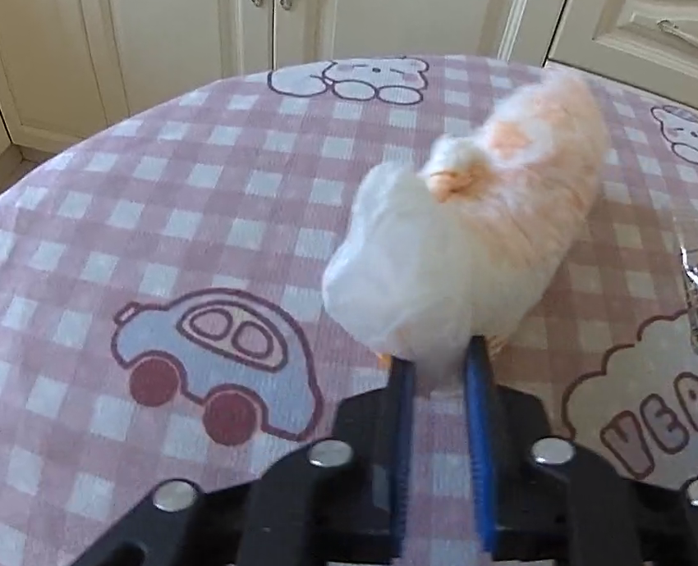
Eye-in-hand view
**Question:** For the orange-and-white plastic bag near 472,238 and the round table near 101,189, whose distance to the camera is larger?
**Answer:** My answer is the round table.

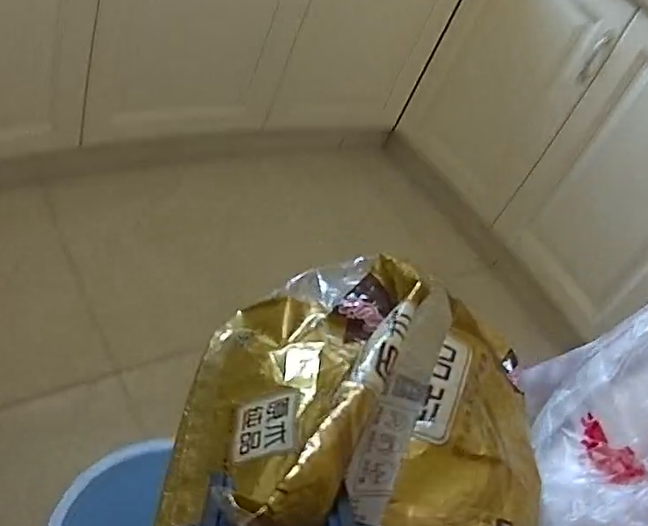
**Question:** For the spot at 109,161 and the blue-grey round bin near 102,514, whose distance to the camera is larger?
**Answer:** My answer is the spot at 109,161.

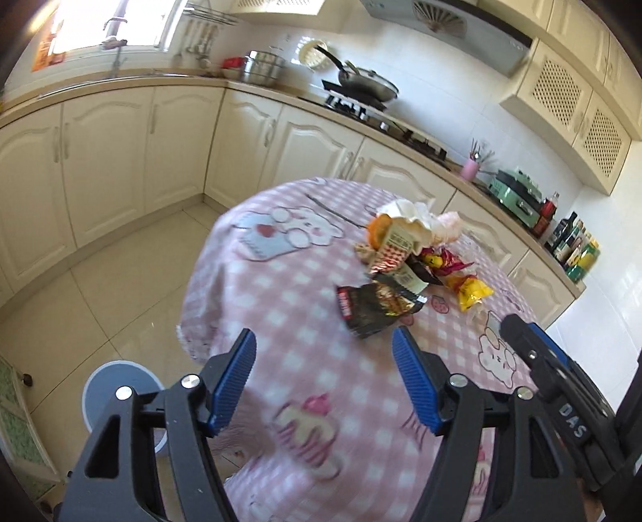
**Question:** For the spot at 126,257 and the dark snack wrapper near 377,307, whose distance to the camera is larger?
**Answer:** My answer is the spot at 126,257.

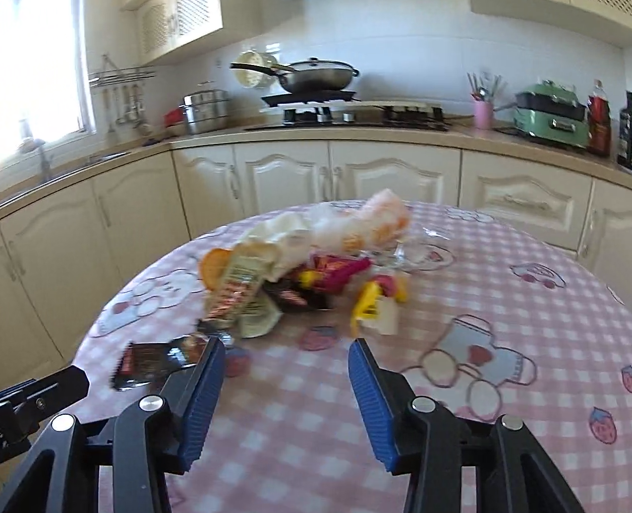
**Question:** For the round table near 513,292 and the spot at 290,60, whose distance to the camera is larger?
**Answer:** My answer is the spot at 290,60.

